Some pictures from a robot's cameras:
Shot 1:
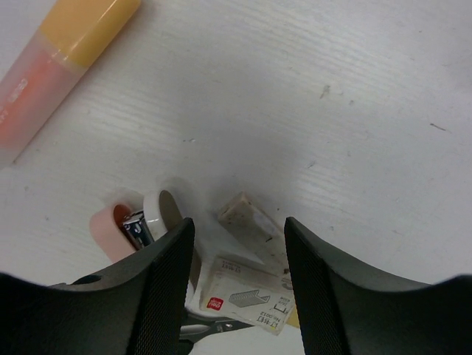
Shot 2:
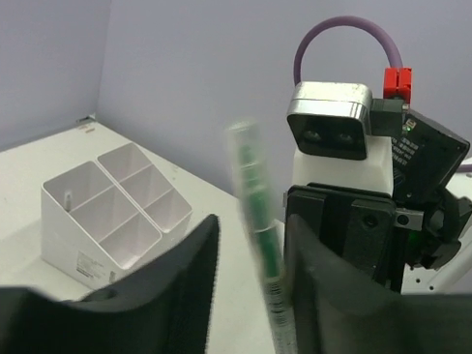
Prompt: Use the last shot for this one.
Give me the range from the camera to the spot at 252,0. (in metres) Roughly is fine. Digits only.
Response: 0.74

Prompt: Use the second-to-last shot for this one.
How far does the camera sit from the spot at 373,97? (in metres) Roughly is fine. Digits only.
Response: 0.14

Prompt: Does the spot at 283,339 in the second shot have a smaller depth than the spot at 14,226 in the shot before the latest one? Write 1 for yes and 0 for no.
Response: 1

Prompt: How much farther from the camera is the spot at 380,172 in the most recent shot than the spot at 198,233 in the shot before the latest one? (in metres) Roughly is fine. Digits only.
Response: 0.03

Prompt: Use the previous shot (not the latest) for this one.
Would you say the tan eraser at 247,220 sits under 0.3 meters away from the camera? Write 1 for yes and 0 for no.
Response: 1

